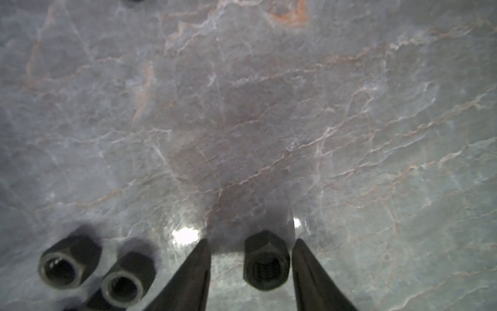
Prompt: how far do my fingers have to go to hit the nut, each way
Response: 0.9 centimetres to the right, 0.1 centimetres down and 0.3 centimetres back to get there.

